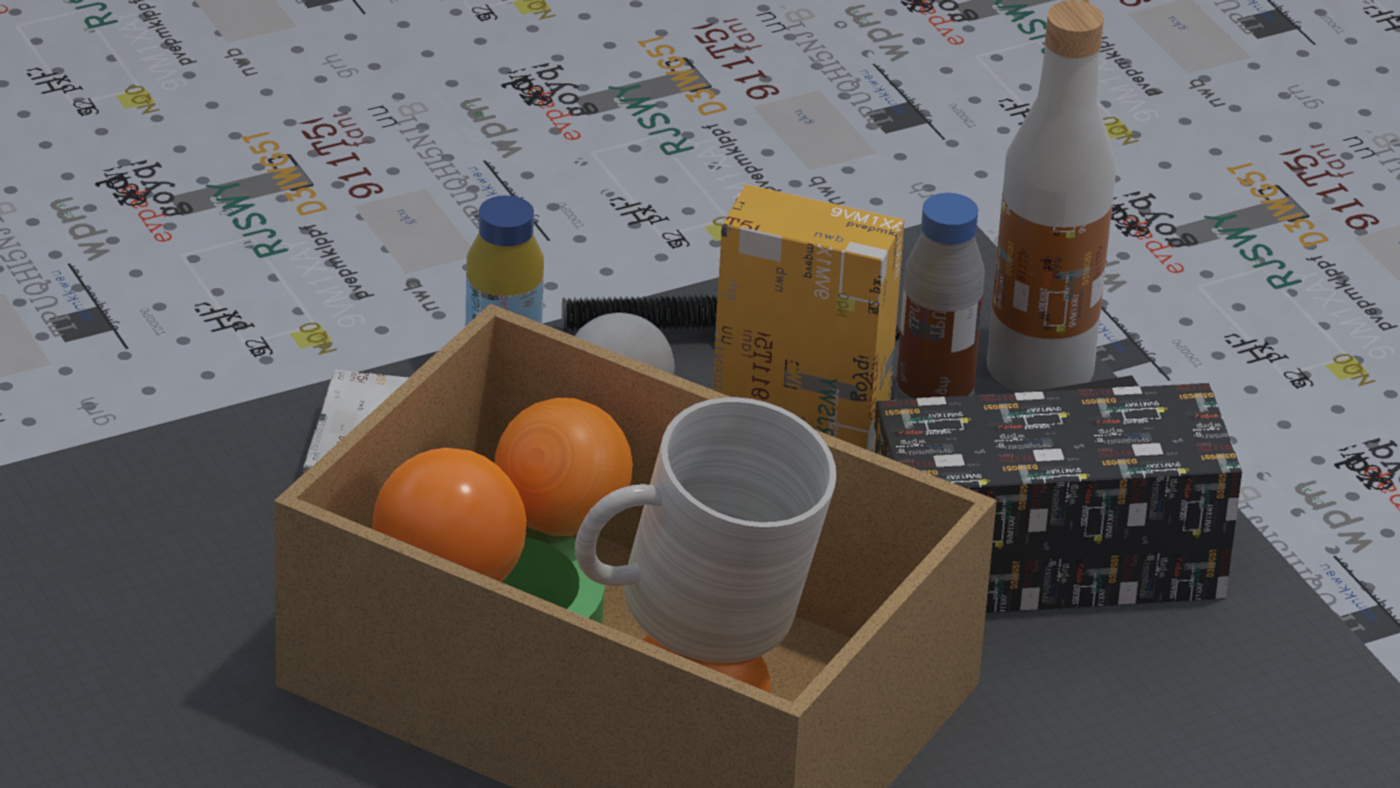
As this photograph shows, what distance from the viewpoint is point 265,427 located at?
2.864m

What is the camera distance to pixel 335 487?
2.656 meters

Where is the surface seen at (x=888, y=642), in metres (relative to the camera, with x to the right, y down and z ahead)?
(0.092, 0.121, 2.577)

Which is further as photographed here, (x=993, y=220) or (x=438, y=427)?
(x=993, y=220)

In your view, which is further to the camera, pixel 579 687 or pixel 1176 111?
pixel 1176 111

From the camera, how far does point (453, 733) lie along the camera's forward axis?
2.639 m

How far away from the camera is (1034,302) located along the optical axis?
2.878 meters

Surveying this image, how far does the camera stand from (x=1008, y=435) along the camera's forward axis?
274.4 cm

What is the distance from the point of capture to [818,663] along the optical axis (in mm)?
2719

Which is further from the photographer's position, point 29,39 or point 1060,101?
point 29,39

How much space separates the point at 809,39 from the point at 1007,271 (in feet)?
4.999

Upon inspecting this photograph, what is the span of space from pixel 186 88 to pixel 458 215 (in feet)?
0.922

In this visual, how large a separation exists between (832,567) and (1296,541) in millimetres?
1215

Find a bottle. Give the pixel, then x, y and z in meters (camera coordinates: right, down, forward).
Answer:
[1055, 218], at (0.191, -0.095, 2.843)

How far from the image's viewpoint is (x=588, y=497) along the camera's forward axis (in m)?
2.680

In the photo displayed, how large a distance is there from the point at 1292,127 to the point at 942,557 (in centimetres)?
176.8

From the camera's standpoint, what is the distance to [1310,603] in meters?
2.780

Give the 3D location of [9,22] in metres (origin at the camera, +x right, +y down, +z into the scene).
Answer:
(-0.570, -0.306, 4.354)
